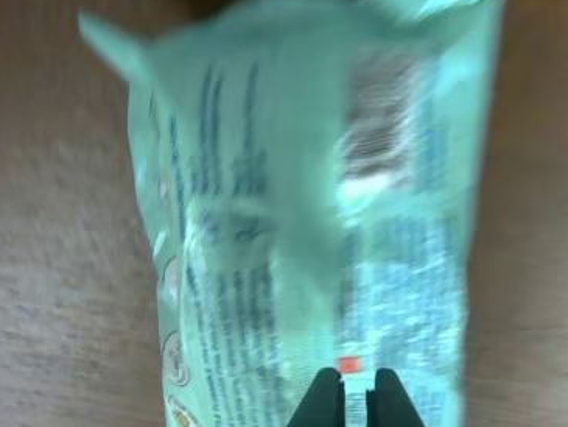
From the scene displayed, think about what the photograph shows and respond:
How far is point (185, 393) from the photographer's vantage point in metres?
0.126

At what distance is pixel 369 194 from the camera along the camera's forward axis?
101 mm

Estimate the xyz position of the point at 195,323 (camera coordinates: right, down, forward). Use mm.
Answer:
(-19, 25, 117)

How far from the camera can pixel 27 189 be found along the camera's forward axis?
156mm

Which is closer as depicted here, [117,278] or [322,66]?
[322,66]

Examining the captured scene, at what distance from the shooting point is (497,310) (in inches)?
5.18

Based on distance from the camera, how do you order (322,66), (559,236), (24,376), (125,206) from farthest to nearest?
(24,376), (125,206), (559,236), (322,66)

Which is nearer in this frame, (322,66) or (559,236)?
(322,66)

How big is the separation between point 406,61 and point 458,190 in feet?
0.105

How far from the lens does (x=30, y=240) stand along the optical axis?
0.537 ft

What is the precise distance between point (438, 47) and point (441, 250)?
43 millimetres

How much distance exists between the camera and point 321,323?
0.357 feet

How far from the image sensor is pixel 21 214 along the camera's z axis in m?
0.160

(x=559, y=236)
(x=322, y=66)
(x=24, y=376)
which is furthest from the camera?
(x=24, y=376)

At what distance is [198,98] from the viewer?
0.102 meters

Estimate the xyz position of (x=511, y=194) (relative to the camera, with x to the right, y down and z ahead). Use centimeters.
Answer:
(5.6, -0.5, 11.9)

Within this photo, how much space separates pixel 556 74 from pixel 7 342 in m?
0.187

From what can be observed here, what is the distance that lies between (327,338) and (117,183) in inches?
2.99

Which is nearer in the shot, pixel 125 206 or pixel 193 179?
pixel 193 179

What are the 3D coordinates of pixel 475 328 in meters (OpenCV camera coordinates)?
(0.053, 0.032, 0.135)

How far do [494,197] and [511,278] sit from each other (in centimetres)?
2.4

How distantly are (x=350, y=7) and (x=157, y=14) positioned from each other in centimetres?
5.1

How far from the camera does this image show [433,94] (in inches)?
3.88
